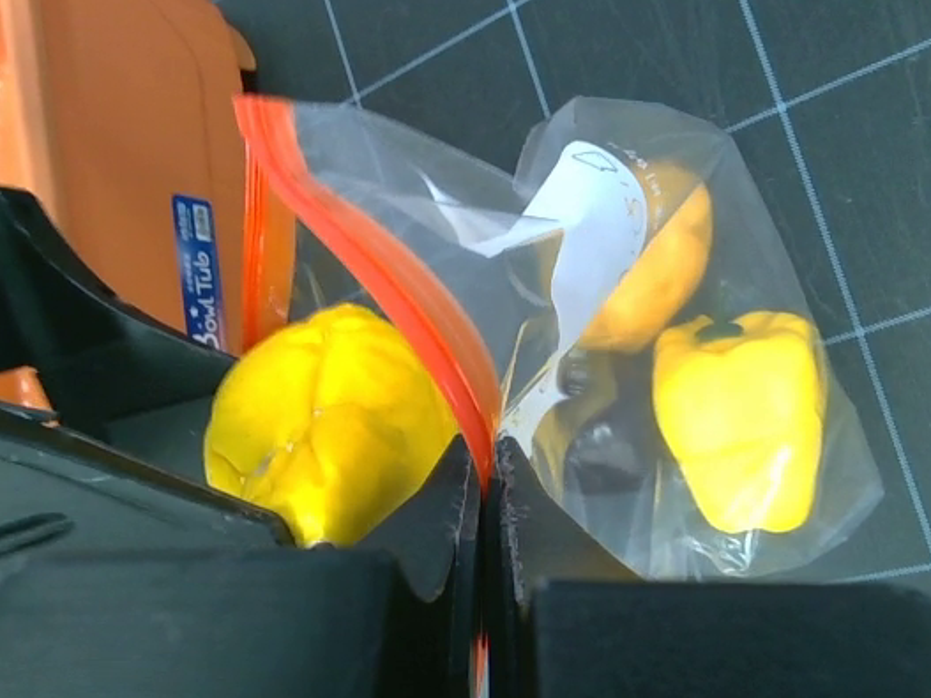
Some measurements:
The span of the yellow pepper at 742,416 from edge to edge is seven centimetres.
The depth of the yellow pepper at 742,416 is twenty-nine centimetres.
